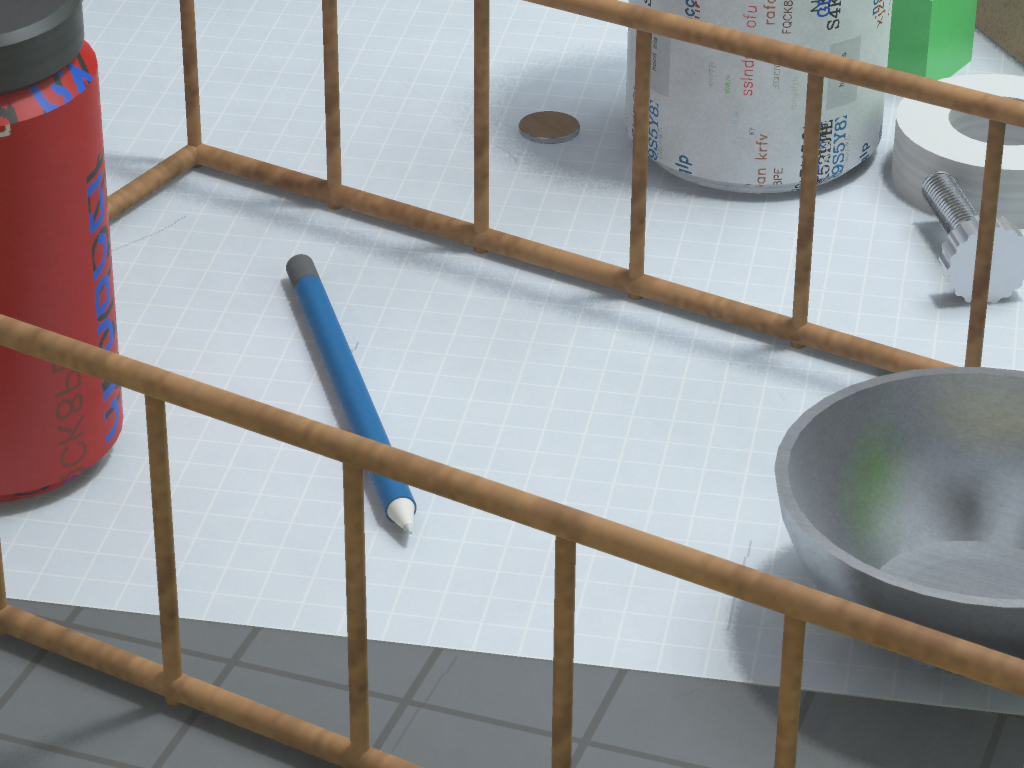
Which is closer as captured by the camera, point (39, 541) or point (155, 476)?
point (155, 476)

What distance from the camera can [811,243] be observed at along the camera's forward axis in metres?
0.78

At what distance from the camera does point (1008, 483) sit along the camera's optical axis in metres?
0.71

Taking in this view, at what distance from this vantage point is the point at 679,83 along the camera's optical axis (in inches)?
33.72

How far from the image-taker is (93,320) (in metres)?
0.72

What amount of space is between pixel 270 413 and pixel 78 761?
9.7cm

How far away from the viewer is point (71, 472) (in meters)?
0.73

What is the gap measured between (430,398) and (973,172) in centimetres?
18.0

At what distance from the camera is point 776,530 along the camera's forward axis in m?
0.72

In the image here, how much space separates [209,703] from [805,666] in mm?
135

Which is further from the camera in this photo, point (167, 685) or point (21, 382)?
point (21, 382)

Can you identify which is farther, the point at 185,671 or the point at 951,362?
the point at 951,362

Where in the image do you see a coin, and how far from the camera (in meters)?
[549, 127], 0.903 meters

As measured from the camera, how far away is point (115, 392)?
2.427 ft

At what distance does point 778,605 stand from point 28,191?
22.4 cm

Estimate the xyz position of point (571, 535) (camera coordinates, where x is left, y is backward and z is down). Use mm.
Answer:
(-11, -575, 29)

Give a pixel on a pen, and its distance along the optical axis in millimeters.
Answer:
[347, 382], 766 millimeters

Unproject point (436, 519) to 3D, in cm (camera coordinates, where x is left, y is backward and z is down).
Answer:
(1.8, -72.7, 3.3)

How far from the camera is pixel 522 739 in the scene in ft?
2.15
